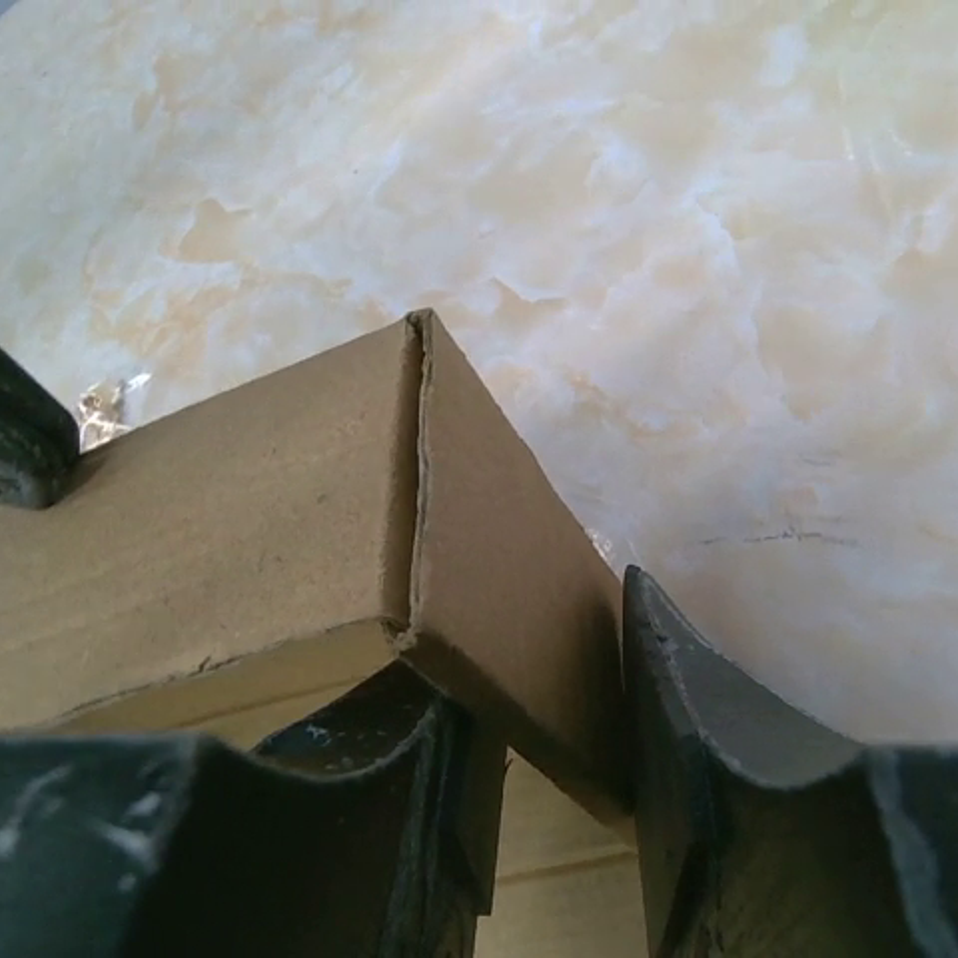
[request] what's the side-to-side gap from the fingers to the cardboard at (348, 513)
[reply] 2.5 cm to the left, approximately.
